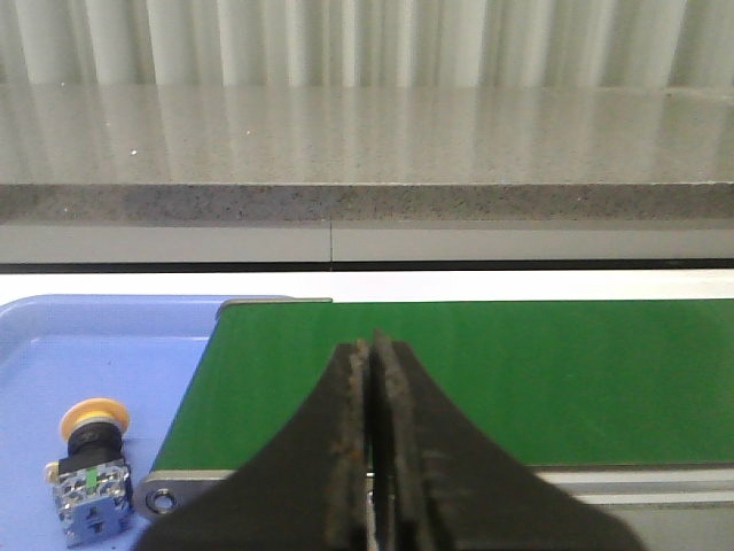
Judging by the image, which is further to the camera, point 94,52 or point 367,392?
point 94,52

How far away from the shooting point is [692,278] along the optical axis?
0.558m

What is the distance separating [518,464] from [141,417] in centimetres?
36.7

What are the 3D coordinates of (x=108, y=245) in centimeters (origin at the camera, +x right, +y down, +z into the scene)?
(-26.5, -0.5, 57.8)

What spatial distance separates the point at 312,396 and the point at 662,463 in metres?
0.229

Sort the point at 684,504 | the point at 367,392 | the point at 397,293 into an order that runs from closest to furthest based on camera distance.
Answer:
1. the point at 367,392
2. the point at 684,504
3. the point at 397,293

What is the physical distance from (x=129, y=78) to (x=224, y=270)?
685 mm

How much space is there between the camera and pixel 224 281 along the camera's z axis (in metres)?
0.563

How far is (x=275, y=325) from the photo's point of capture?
0.367 m

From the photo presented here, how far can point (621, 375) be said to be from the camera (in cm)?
31.7

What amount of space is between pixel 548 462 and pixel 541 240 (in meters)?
0.349

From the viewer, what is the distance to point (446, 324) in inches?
14.40

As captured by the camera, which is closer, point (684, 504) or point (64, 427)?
point (684, 504)

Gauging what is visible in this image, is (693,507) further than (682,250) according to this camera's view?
No

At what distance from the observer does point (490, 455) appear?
7.5 centimetres

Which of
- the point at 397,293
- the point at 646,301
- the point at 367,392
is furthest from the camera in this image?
the point at 397,293

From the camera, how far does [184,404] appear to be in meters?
0.300

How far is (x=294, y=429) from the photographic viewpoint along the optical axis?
8.4cm

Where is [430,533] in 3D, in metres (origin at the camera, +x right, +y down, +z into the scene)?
(0.007, 0.031, 0.062)

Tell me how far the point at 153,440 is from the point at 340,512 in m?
0.347

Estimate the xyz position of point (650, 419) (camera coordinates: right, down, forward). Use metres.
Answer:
(0.142, 0.085, 0.285)

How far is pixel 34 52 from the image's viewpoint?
1.053 m

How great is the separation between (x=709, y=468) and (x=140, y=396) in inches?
13.77
